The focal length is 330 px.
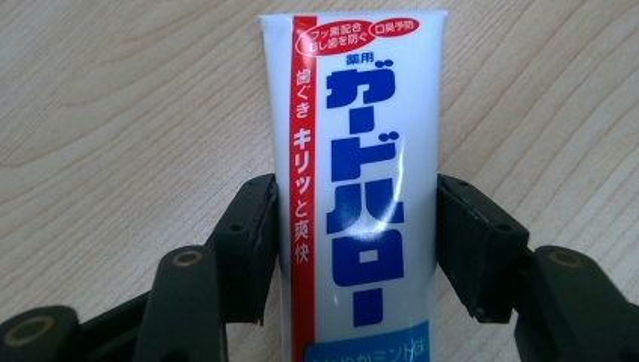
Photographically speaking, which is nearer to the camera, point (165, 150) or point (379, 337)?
point (379, 337)

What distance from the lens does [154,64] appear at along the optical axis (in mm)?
115

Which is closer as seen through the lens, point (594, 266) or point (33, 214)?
point (594, 266)

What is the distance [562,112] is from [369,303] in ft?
0.318

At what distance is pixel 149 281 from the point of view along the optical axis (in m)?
0.110

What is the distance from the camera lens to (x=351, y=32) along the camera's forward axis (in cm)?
8.3

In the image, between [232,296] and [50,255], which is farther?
[50,255]

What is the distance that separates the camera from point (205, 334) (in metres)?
0.048

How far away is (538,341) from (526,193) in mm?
62

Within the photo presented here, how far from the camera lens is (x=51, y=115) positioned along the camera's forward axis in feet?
0.375

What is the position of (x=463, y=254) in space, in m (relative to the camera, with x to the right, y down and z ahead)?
(0.034, 0.017, 0.076)

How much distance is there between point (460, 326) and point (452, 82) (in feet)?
0.272

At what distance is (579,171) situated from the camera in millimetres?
111

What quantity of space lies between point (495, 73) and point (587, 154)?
42 mm

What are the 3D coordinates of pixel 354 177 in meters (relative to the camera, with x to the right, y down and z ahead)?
(0.008, -0.001, 0.079)

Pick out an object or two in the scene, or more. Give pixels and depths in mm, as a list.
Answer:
- worktop (113, 113): 114 mm

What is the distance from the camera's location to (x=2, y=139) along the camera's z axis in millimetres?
114

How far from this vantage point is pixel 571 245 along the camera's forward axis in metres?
0.110
